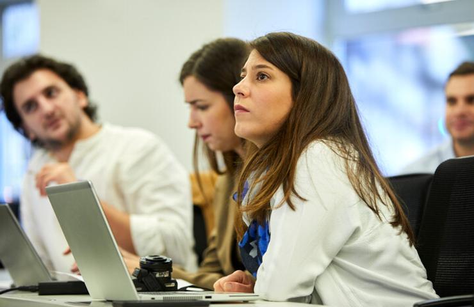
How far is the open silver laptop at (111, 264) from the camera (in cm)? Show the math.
Edges: (52, 186), (225, 302)
Real size ≈ 38.4 cm
Size in pixels = sqrt((225 - 52)^2 + (302 - 186)^2) = 208 px
Focal length ≈ 1850 px
Depth = focal length * real size / size in pixels = 1850 * 38.4 / 208 = 341.5 cm
